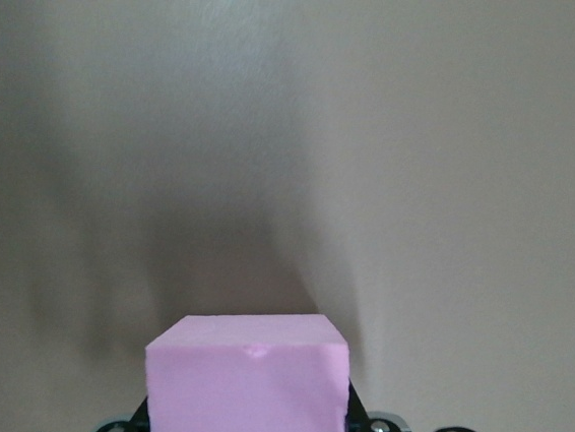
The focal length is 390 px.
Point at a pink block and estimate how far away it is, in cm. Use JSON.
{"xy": [249, 391], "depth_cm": 11.7}
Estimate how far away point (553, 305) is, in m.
0.197
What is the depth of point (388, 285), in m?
0.190
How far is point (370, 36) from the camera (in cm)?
19.7
